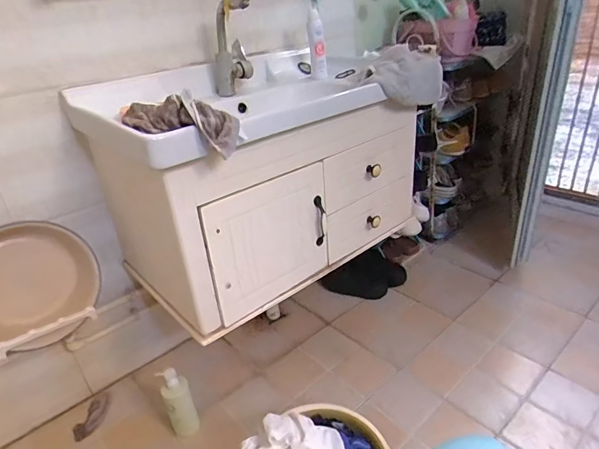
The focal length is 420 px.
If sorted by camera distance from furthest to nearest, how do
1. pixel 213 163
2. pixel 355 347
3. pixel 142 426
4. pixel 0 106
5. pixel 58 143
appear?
pixel 355 347, pixel 142 426, pixel 58 143, pixel 0 106, pixel 213 163

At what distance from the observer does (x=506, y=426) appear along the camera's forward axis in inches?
43.53

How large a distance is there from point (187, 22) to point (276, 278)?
71.2 centimetres

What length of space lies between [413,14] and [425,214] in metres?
0.773

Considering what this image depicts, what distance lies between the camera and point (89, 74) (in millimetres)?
1007

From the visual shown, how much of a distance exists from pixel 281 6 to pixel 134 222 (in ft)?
2.616

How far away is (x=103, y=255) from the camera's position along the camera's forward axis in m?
1.142

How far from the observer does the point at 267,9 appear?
1287 mm

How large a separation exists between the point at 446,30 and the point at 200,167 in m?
1.071

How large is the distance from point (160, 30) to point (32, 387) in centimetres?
102.5

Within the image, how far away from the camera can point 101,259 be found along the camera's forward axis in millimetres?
1138

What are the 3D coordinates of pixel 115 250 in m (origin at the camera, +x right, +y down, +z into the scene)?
(-0.519, 0.074, 1.189)

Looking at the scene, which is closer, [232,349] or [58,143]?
[58,143]

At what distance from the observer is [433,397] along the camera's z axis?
49.40 inches

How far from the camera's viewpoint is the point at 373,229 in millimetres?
1211

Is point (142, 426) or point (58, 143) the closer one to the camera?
point (58, 143)

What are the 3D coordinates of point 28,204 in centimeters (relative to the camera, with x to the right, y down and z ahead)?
(-65.5, -4.8, 101.9)

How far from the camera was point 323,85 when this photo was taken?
1265 millimetres

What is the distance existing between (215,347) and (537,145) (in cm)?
125.4

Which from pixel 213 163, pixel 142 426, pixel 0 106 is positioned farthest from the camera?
pixel 142 426

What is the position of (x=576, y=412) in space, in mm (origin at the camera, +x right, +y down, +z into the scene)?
(723, 489, 1099)

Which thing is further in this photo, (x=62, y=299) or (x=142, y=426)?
(x=142, y=426)

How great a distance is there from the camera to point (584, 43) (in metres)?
1.549
